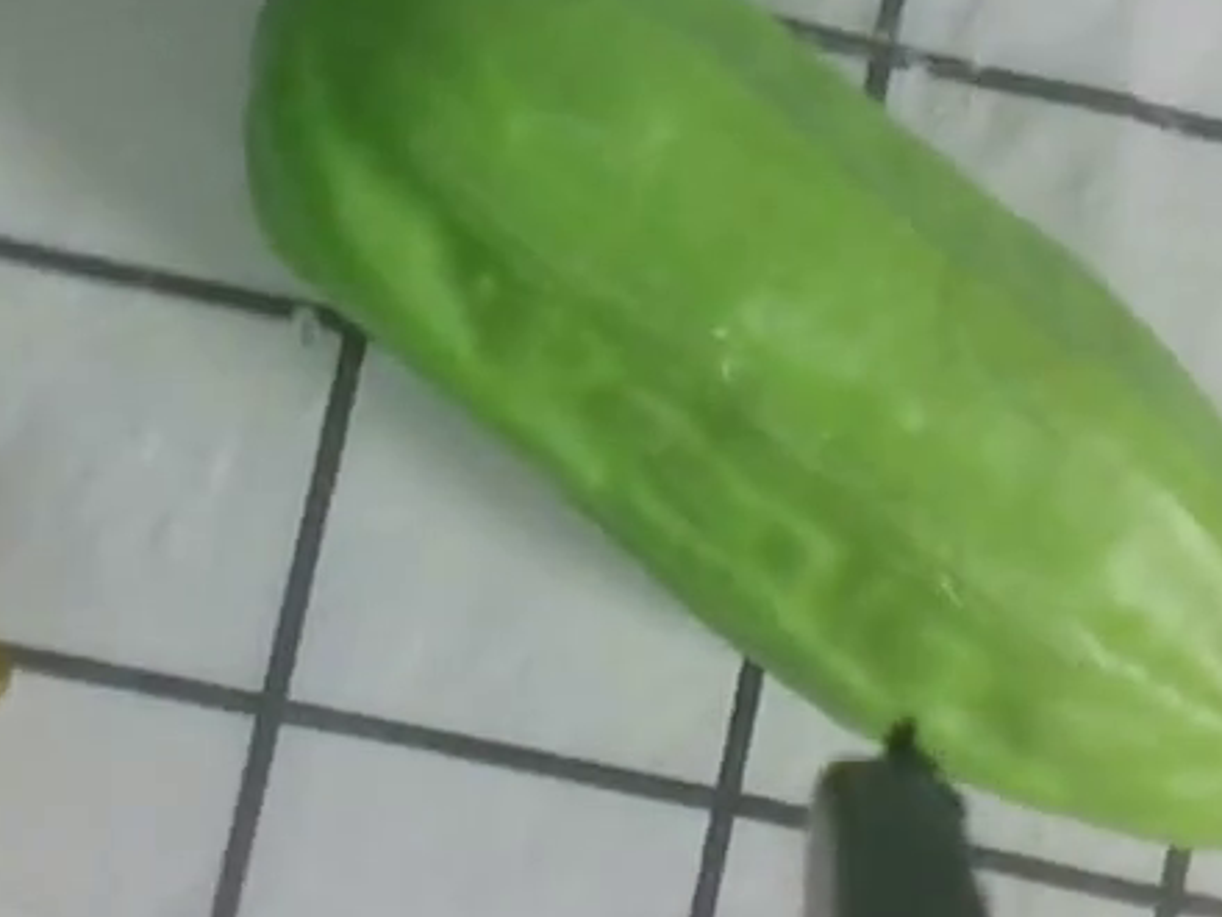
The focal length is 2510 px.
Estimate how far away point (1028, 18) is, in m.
0.27
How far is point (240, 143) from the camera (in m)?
0.25
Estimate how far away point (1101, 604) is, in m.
0.22
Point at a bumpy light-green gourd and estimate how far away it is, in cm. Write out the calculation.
Position in the image: (809, 368)
Endpoints: (705, 623), (1026, 221)
Apparent span = √((1026 - 705)² + (623 - 221)²) = 514 px
Real span ≈ 4.6 cm
Depth = focal length · real span / apparent span = 2510 · 4.6 / 514 = 22.5 cm
